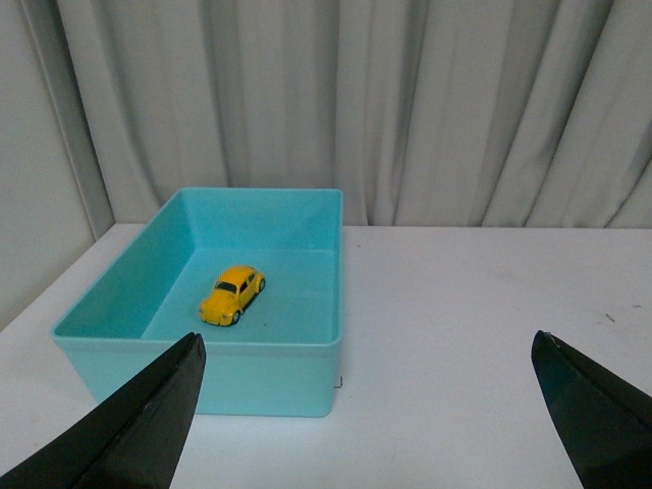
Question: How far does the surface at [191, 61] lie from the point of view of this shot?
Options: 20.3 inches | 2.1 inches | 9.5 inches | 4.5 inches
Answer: 20.3 inches

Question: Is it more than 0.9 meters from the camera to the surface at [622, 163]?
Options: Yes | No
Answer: No

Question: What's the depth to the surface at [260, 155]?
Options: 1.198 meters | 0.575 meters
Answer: 0.575 meters

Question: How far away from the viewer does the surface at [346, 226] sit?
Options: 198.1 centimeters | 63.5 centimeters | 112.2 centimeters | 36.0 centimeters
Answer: 63.5 centimeters

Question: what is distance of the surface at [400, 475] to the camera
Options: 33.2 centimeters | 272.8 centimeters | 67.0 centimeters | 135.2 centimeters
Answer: 33.2 centimeters

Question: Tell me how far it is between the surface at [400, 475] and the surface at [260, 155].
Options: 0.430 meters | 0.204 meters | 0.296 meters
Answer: 0.430 meters

